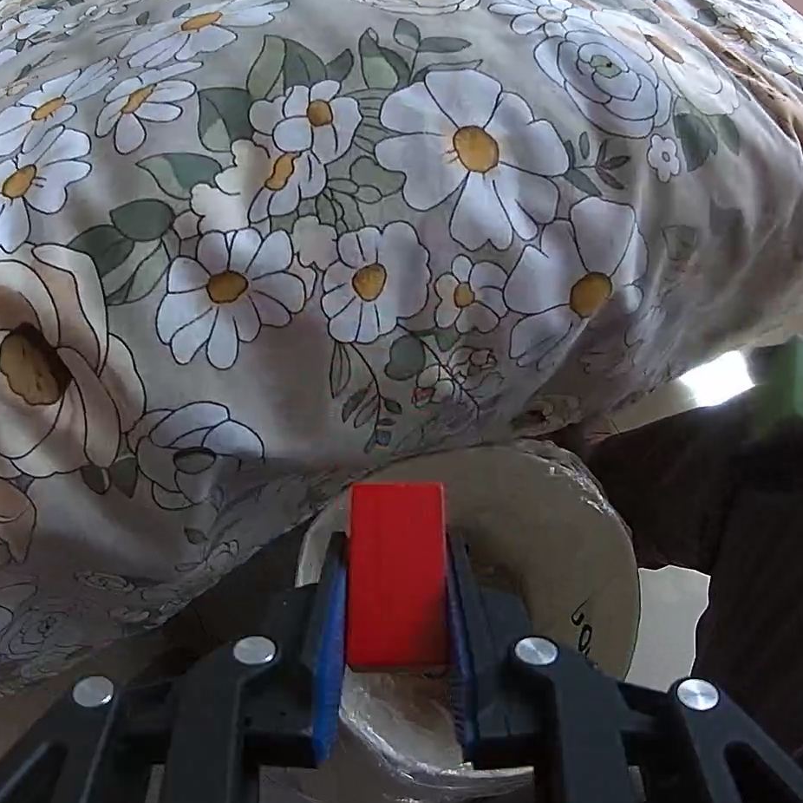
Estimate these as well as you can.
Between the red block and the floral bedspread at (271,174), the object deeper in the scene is the floral bedspread.
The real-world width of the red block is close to 20 mm.
